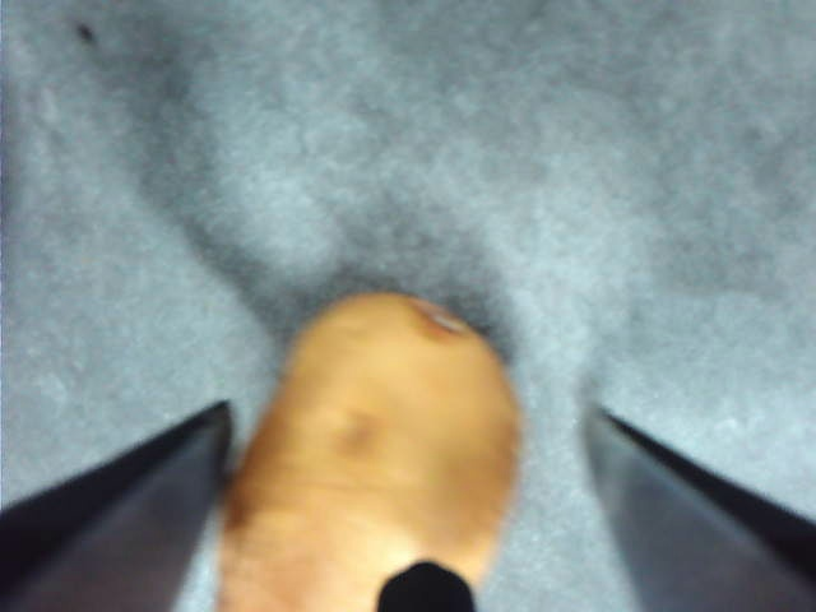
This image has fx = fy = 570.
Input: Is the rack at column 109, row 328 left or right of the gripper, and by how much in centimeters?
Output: No rack visible
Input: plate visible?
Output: No
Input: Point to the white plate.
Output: Not in this picture
